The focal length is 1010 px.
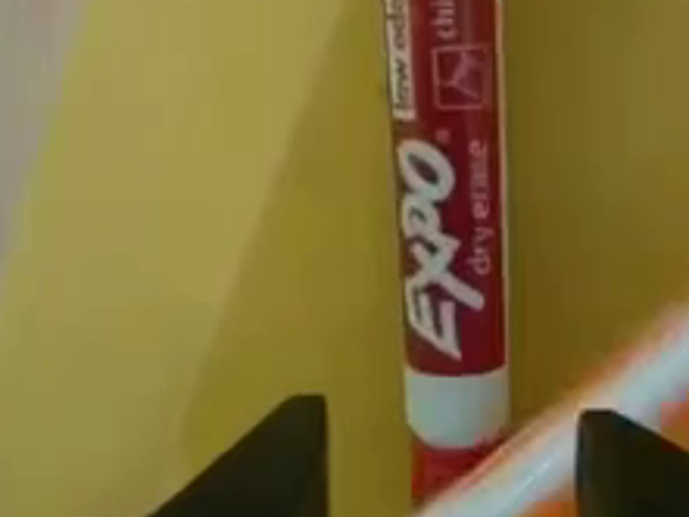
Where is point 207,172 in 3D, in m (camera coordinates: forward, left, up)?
(0.201, 0.027, 0.017)

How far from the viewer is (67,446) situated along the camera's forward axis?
219 mm

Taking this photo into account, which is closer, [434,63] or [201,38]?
[434,63]

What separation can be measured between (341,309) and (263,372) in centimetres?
2.1

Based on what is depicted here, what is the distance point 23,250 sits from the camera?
21.9cm

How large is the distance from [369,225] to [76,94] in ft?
0.23

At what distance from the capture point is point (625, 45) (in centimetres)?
17.7

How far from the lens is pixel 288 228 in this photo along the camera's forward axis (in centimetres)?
19.7

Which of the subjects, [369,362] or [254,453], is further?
[369,362]

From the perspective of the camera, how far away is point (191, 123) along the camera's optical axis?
202 millimetres

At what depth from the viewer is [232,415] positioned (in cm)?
20.6

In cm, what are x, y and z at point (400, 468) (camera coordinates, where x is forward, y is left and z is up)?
(20.1, -1.1, -4.2)

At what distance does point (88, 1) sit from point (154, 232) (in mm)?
49

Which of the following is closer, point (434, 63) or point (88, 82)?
point (434, 63)

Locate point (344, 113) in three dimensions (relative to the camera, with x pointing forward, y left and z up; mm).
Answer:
(189, 0, 27)

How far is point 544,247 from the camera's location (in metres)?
0.19

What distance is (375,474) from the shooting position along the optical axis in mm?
203

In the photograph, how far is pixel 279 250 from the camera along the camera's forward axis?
198 millimetres

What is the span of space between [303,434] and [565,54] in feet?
0.36

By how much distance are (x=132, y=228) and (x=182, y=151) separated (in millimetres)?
20

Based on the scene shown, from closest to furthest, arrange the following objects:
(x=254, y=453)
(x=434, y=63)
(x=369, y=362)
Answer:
1. (x=254, y=453)
2. (x=434, y=63)
3. (x=369, y=362)

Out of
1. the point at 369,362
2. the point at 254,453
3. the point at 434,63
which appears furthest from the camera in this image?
the point at 369,362

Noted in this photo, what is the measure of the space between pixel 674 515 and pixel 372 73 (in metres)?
0.12
